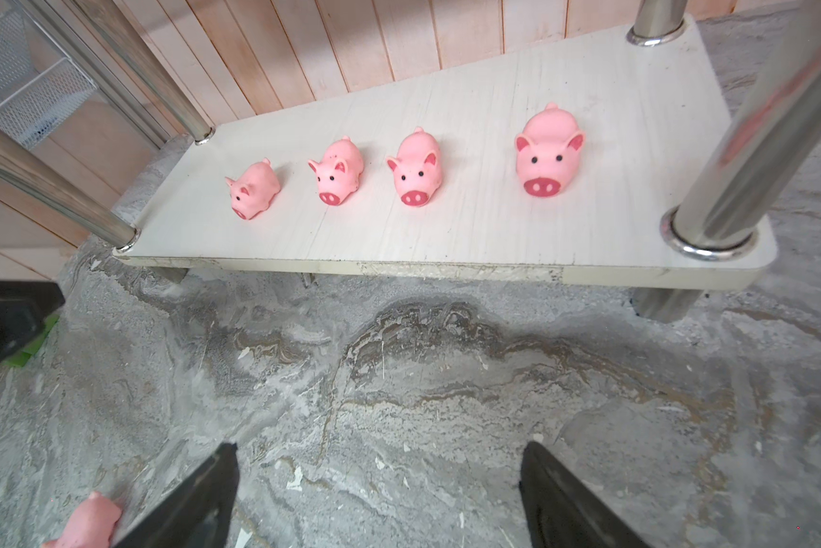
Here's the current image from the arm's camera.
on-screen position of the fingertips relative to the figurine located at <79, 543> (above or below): Above
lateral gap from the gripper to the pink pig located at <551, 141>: Right by 8.9 cm
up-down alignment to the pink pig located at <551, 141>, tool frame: Up by 7.3 cm
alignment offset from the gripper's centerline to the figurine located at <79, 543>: Left by 21.7 cm, then down by 17.2 cm
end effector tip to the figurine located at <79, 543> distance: 28.4 cm
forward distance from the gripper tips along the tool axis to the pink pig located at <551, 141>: 12.1 cm
